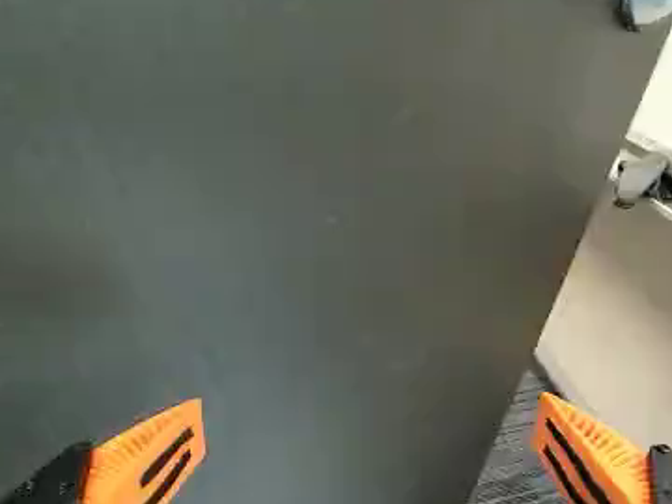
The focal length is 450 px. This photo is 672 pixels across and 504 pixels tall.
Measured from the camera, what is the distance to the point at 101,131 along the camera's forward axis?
0.17 meters

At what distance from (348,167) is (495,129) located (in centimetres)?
11.9

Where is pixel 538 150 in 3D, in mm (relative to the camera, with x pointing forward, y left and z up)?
(341, -153, 76)

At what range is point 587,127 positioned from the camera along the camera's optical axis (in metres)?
0.37

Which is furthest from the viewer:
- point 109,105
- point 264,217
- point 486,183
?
point 486,183

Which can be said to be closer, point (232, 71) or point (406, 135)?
point (232, 71)

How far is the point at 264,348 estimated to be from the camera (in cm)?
26.5

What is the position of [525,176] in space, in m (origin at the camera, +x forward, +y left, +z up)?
(0.349, -0.147, 0.058)

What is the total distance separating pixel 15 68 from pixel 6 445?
0.16 meters

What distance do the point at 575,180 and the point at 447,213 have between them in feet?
0.57

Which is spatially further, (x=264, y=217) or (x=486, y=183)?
(x=486, y=183)

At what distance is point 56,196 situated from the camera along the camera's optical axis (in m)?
0.17

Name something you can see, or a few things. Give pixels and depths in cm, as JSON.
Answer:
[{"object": "door panel", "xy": [159, 178], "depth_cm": 18.5}]

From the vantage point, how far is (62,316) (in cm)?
18.6

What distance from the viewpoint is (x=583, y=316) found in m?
1.15

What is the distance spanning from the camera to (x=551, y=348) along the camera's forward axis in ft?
4.16

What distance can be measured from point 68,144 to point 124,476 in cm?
11.1

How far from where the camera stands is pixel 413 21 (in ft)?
0.73
